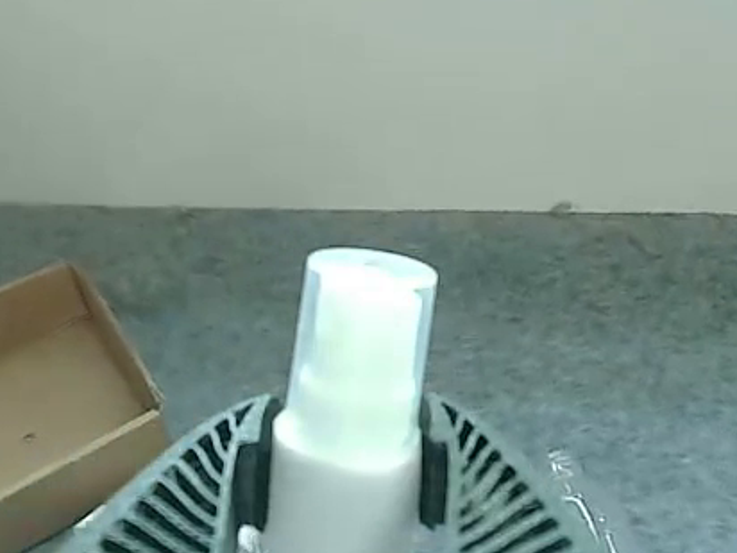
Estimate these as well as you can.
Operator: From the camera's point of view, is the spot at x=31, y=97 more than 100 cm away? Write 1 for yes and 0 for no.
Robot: 0
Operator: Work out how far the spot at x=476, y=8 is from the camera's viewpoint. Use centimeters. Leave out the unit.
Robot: 44.3
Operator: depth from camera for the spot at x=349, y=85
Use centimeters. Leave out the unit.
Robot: 48.9
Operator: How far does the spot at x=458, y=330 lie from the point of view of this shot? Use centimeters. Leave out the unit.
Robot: 45.3
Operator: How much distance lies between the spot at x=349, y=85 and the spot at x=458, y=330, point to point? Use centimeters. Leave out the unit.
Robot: 16.4
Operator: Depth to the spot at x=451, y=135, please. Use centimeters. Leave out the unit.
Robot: 49.9
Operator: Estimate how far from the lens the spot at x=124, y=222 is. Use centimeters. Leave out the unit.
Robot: 56.8
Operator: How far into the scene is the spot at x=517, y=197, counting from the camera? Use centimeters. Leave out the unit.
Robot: 52.3
